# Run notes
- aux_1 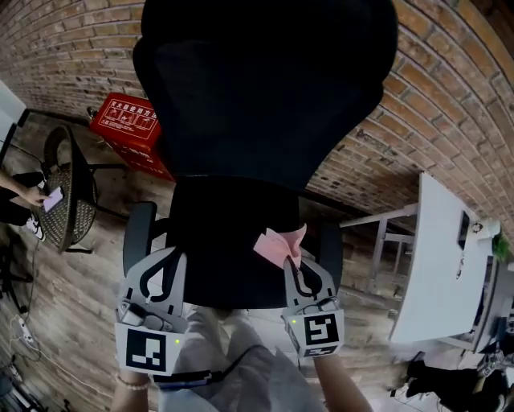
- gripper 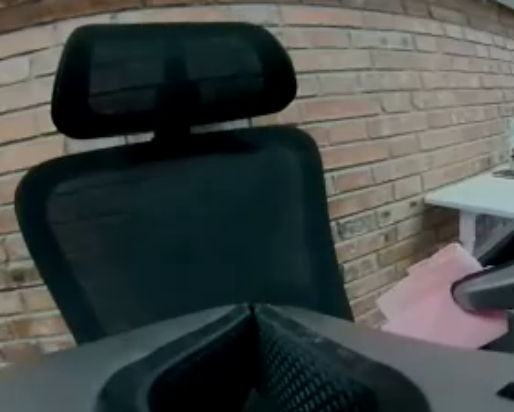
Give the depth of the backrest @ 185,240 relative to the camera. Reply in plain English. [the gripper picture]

The backrest @ 185,240 sits about 45.0 cm away.

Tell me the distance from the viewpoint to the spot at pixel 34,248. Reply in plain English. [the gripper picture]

Close to 34.4 cm.

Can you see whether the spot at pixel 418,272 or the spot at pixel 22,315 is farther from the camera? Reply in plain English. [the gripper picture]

I'd go with the spot at pixel 22,315.

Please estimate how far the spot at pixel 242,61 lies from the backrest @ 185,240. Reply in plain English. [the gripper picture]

I'd say 30.7 cm.

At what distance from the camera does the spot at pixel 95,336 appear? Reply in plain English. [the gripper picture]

36.9 cm from the camera.

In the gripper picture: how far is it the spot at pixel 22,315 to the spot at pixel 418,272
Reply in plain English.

approx 73.7 cm

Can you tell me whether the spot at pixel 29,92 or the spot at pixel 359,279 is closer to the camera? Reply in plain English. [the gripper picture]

The spot at pixel 29,92 sits closer.

